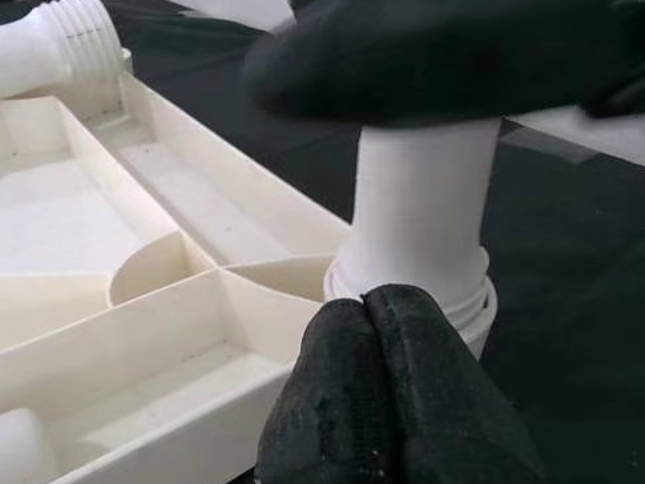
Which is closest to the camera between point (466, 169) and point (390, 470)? Point (390, 470)
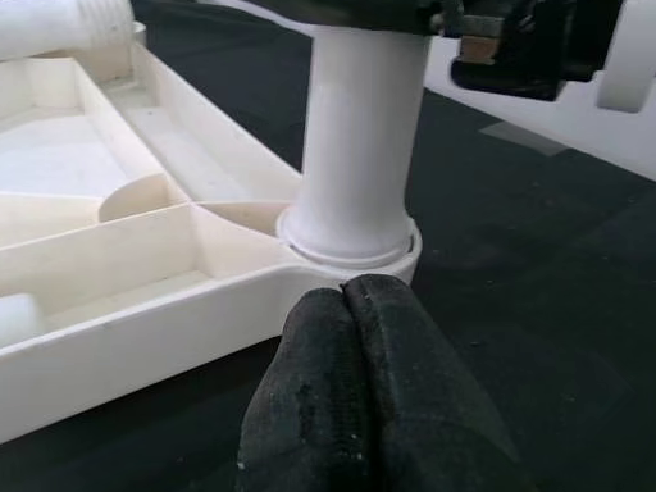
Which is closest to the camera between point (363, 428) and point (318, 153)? Point (363, 428)
